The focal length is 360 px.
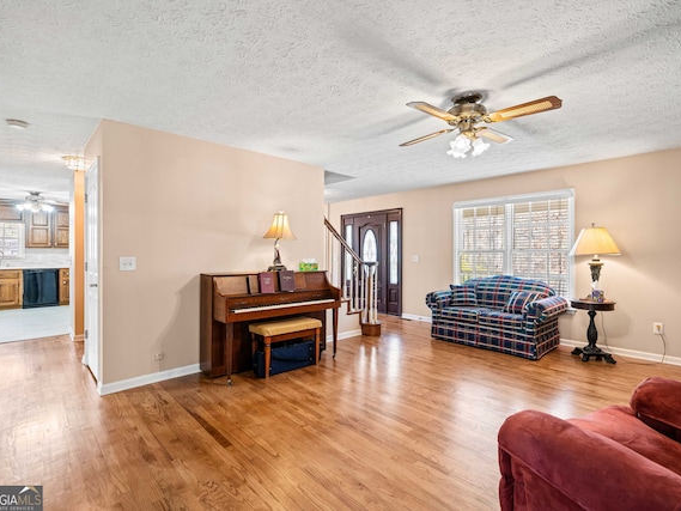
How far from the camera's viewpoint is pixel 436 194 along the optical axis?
20.5ft

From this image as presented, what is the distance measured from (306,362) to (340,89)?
8.89 feet

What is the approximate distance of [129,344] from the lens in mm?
3325

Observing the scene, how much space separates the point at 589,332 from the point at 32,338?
7367mm

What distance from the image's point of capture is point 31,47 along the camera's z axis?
208 cm

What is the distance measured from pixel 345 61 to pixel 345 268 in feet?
19.6

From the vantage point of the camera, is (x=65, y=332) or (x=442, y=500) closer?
(x=442, y=500)

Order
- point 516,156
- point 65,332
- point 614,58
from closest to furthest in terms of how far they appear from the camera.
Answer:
point 614,58, point 516,156, point 65,332

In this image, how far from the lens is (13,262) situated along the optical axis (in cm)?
790

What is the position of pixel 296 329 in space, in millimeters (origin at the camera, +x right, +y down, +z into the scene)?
(-450, 762, 3703)

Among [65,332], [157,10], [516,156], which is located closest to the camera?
[157,10]

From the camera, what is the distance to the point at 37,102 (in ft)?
9.34

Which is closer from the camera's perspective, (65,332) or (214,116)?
(214,116)

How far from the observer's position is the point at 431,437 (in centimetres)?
239

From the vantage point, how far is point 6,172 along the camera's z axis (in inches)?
211

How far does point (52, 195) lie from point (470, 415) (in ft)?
28.5

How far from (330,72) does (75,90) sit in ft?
6.12

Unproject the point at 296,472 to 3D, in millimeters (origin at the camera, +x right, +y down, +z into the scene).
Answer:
(-248, 1228, 2042)

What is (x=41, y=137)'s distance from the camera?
12.1ft

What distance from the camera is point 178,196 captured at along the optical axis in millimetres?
3616

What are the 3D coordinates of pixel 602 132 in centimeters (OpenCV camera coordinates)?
(251, -118, 337)

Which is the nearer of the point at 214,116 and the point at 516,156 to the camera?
the point at 214,116

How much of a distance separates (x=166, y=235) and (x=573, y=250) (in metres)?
4.60
